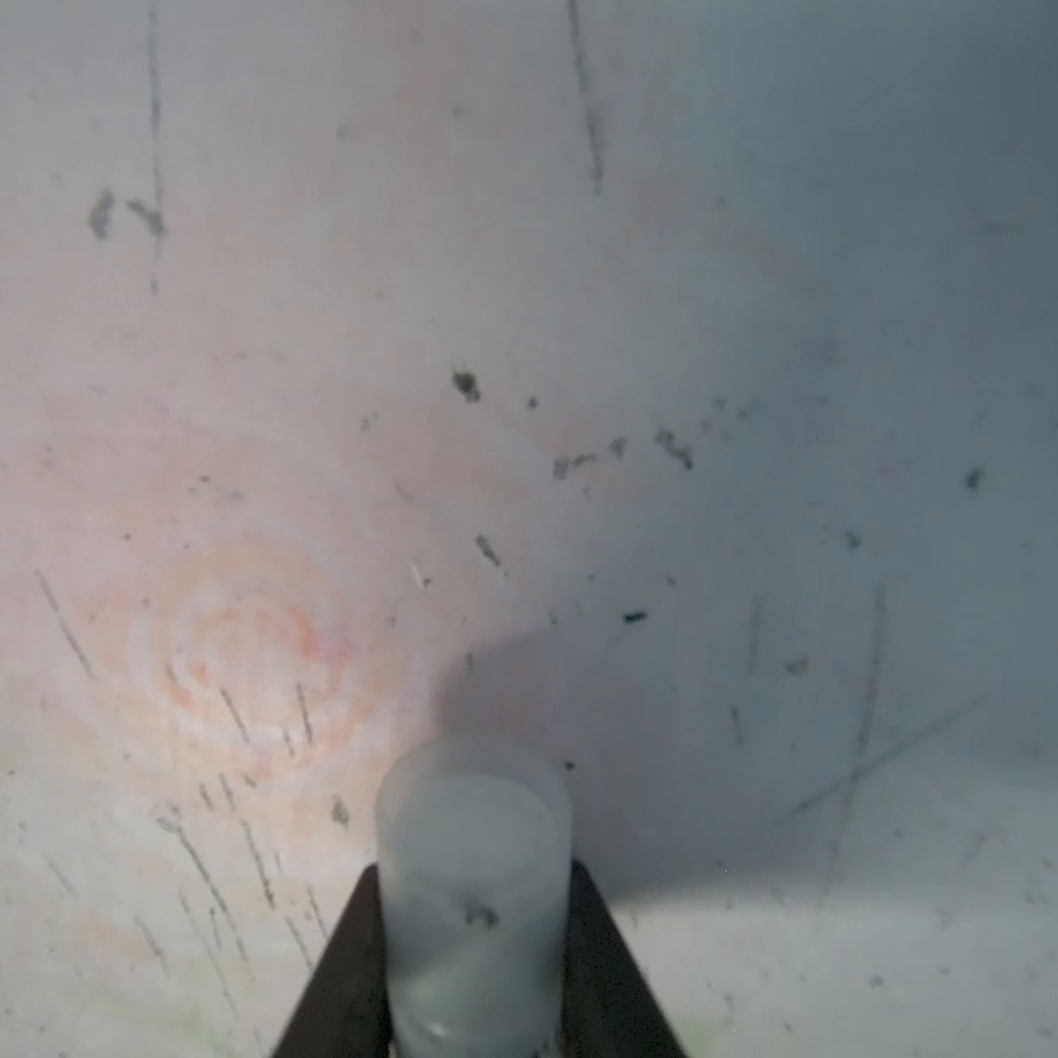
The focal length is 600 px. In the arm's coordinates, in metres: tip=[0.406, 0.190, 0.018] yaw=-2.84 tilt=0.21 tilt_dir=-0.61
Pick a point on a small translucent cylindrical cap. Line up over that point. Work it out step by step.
Small translucent cylindrical cap: pixel (461, 982)
Going straight down, the gripper lands at: (460, 895)
Error right in the image ≈ 0.002 m
Error up in the image ≈ 0.008 m (measured in the arm's xy plane; from this camera angle, the point appears below the landing spot)
Image right, in the arm's axes = (cos(yaw), sin(yaw)) = (cos(-2.84), sin(-2.84)) = (-0.955, -0.297)
Image up, in the arm's axes = (-sin(yaw), cos(yaw)) = (0.297, -0.955)
Move = error right * image right + error up * image up = 0.002 * (-0.955, -0.297) + 0.008 * (0.297, -0.955) = (0.000, -0.008) m
Goal = tip + move = (0.406, 0.190) + (0.000, -0.008) = (0.406, 0.182) m
Length of the move = sqrt(0.000^2 + (-0.008)^2) = 0.008 m
Lined up already (within 0.02 m)? 0.008 < 0.02, so yes
